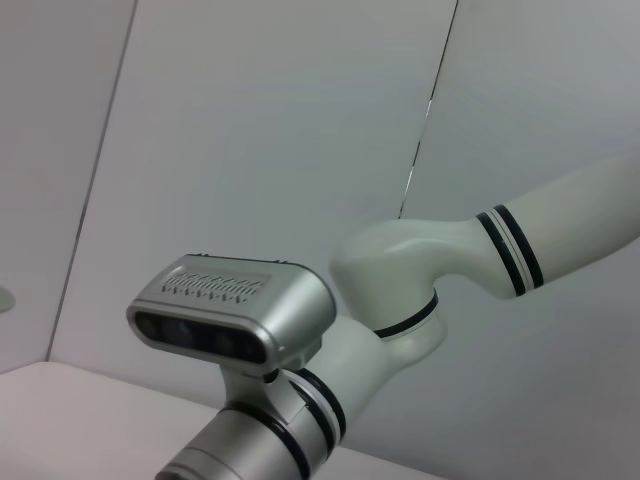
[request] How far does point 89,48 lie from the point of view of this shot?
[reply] approx. 699 mm
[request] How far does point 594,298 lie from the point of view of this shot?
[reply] approx. 711 mm
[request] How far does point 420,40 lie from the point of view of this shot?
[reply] approx. 746 mm
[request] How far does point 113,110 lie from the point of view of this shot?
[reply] approx. 766 mm
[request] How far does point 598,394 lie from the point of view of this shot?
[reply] approx. 712 mm
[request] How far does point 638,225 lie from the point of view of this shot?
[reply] approx. 397 mm
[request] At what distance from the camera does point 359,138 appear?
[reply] approx. 753 mm
